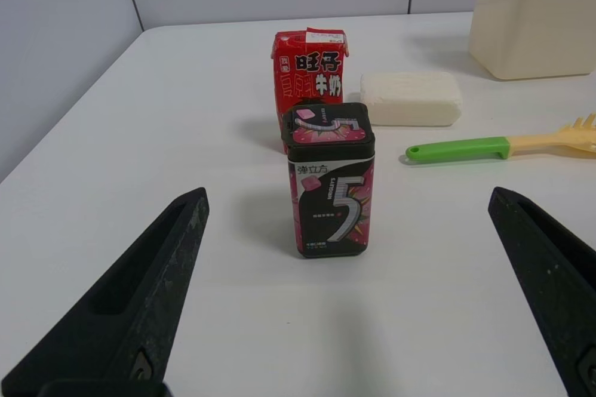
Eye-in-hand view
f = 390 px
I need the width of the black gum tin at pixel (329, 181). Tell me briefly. 3.9 cm, roughly.
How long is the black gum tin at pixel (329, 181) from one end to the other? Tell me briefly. I make the black gum tin at pixel (329, 181) about 8.3 cm.
